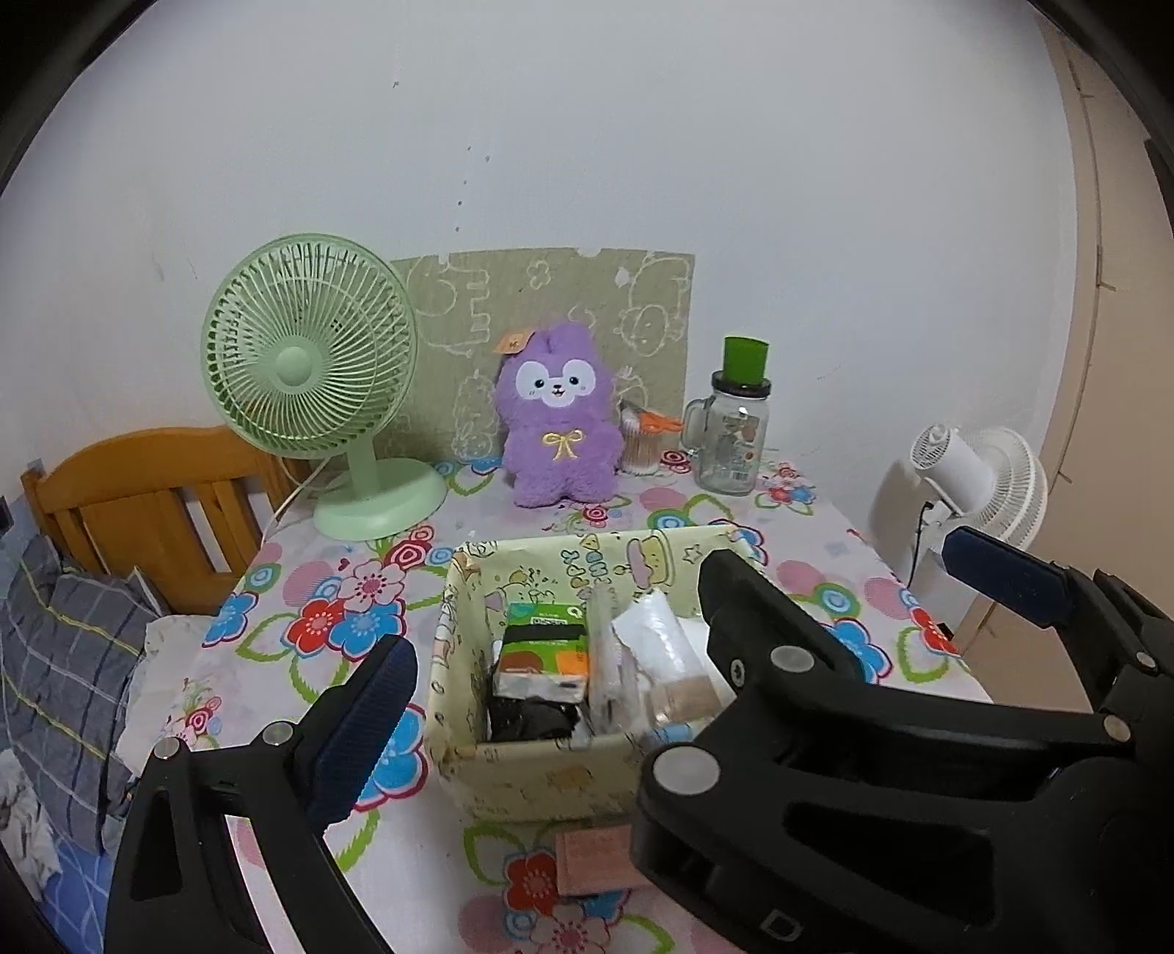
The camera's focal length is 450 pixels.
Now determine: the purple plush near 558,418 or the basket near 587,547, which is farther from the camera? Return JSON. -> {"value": "purple plush"}
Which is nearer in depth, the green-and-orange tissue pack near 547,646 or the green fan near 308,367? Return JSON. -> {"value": "green-and-orange tissue pack"}
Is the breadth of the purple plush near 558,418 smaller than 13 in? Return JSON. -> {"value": true}
